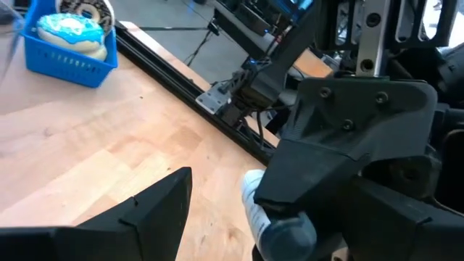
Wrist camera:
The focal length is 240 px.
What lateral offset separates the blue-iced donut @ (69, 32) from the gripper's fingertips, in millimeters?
237 millimeters to the left.

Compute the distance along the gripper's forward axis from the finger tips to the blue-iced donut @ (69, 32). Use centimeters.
~24.9 centimeters.

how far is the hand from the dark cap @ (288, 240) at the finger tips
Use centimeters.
~3.8 centimeters.

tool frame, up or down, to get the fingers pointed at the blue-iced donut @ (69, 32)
Up.

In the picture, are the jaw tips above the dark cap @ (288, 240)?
Yes.

